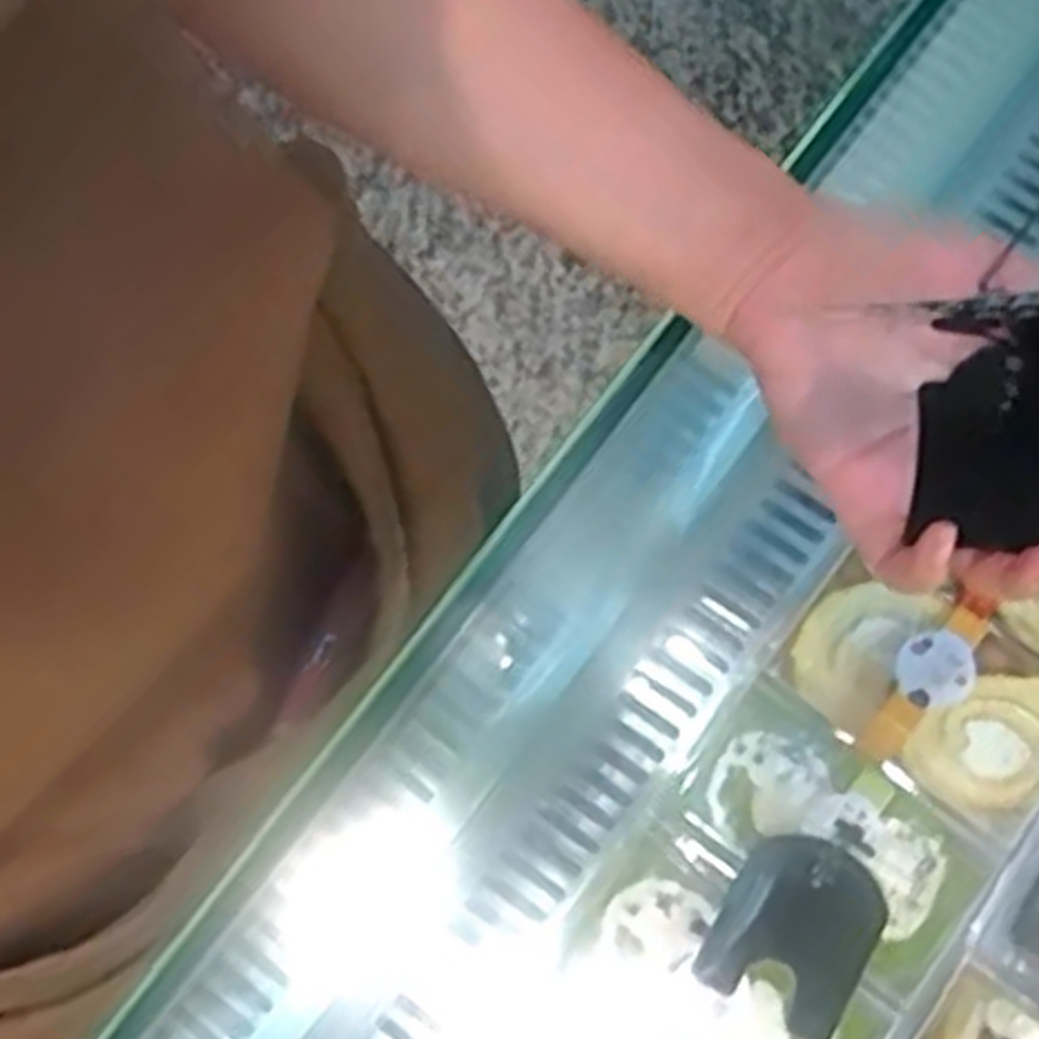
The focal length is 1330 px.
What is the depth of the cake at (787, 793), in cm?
63.4
